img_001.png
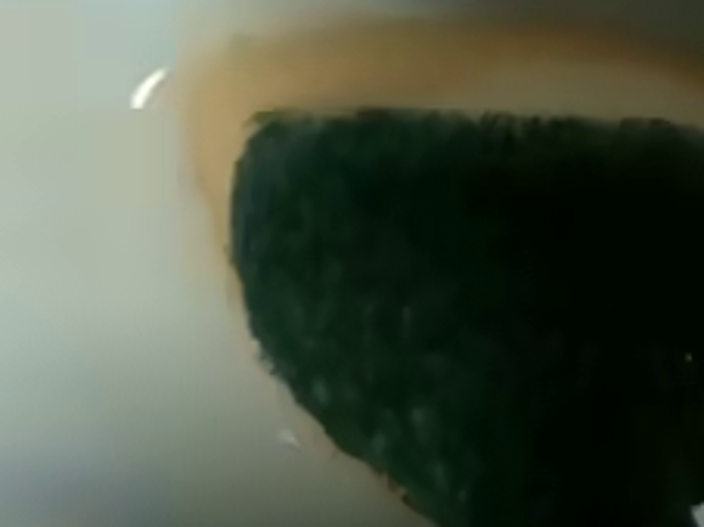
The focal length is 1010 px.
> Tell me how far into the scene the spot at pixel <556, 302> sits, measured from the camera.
6.8 centimetres.
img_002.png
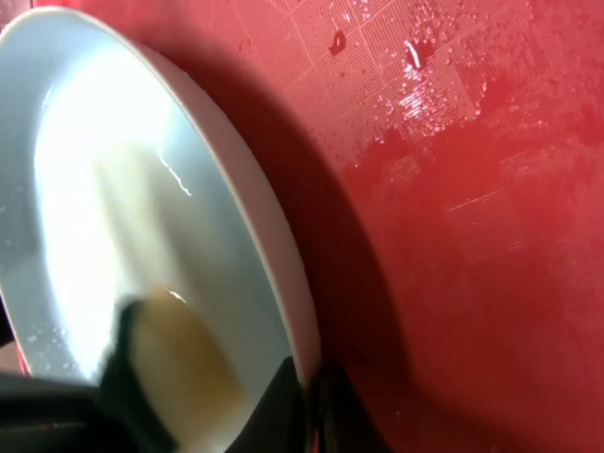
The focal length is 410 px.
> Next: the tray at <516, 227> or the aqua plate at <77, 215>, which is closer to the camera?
The tray.
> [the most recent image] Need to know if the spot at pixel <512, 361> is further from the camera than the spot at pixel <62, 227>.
No.
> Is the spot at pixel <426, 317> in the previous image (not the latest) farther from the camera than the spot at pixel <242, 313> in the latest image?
No.
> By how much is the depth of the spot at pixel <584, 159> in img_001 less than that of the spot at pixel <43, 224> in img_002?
10.8 centimetres.
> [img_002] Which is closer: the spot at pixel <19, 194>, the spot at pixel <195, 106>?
The spot at pixel <195, 106>.
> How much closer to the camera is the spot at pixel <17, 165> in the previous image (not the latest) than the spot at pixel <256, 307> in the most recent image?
2.9 centimetres.
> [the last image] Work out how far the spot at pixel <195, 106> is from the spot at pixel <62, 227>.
10.7 centimetres.
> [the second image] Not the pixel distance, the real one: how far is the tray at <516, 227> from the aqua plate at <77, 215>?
15.2 centimetres.
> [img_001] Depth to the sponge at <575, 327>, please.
6.9 centimetres.
